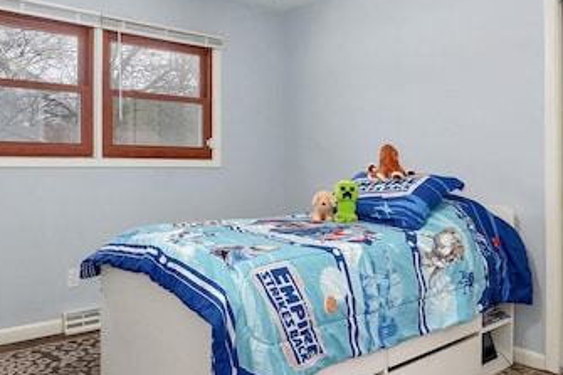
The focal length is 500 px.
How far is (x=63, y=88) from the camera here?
3.24 m

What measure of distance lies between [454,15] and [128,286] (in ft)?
8.49

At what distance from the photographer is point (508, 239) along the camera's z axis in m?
2.81

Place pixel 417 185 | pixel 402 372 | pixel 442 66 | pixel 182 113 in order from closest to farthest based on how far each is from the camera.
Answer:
pixel 402 372 < pixel 417 185 < pixel 442 66 < pixel 182 113

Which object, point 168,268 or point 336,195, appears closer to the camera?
point 168,268

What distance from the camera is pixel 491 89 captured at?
308cm

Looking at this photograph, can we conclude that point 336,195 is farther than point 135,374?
Yes

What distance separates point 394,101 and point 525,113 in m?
0.91

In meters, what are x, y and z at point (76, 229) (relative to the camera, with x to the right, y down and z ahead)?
(-1.39, 0.28, 3.32)

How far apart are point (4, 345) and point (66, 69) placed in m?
1.79

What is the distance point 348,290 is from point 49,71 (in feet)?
8.12

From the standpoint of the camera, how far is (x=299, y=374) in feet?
5.58

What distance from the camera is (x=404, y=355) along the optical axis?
219 centimetres

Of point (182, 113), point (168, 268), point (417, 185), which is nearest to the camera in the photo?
point (168, 268)

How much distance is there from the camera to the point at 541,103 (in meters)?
2.86

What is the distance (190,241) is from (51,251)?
164 cm

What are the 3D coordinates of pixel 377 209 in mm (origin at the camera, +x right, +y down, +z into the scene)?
(494, 111, 2648)

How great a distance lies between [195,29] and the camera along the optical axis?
12.7 feet

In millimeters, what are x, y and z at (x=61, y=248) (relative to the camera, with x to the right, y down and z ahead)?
(-1466, 399, 3255)

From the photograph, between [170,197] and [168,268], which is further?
[170,197]

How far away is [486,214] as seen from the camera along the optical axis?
2.80m

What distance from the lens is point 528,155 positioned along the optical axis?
2929 mm

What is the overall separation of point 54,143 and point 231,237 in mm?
1749
